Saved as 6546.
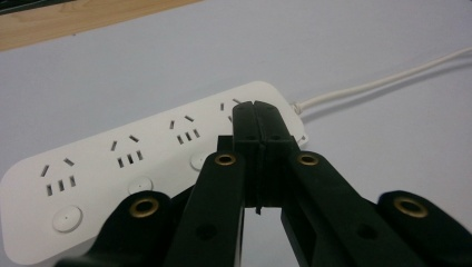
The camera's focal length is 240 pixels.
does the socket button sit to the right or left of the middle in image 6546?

Left.

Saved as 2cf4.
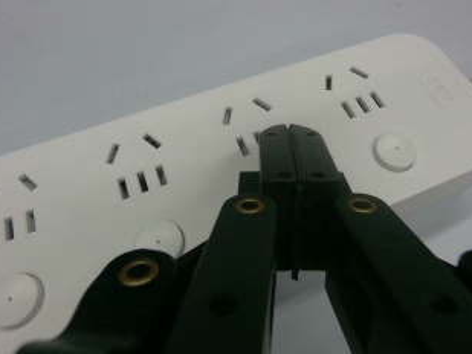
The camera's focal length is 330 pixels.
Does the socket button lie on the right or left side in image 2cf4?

Right.

